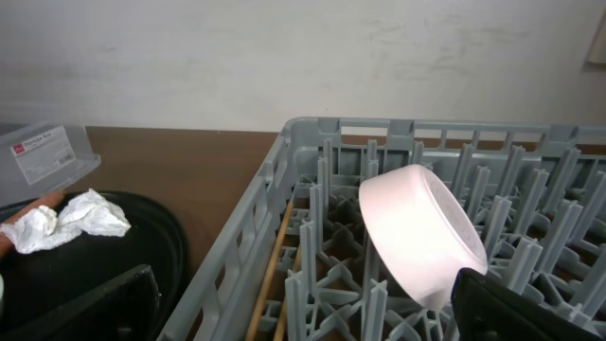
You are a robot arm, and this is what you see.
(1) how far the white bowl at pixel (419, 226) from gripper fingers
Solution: 5.6 in from the fingertips.
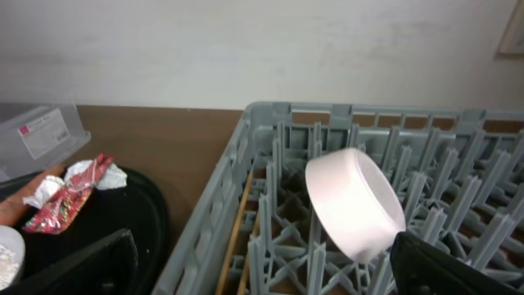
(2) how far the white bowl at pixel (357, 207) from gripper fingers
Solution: 6.4 in from the fingertips.
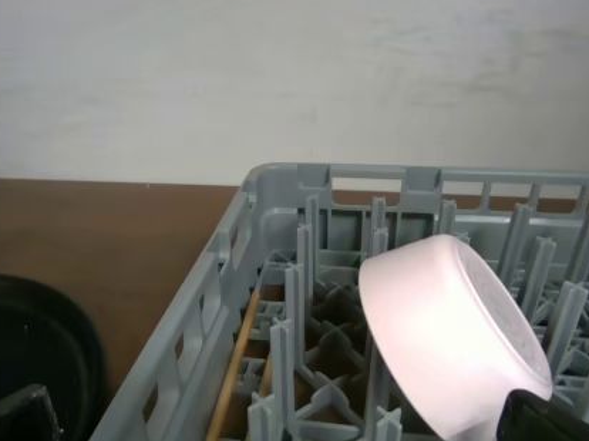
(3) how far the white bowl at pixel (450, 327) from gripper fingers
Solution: 5.7 in from the fingertips.
